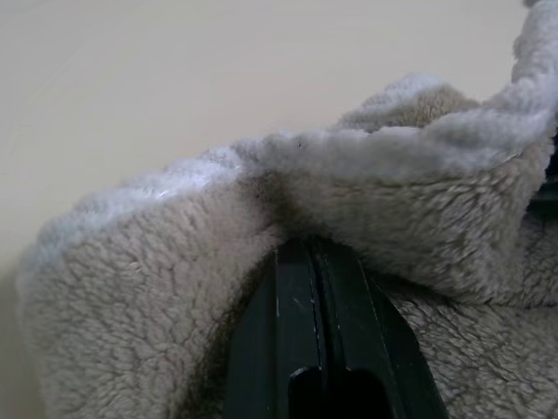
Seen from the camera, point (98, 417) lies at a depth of 62 mm.
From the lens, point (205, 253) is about 76 mm away.
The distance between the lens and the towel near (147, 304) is 67 mm.
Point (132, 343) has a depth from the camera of 65 mm.
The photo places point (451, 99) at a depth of 83 mm.
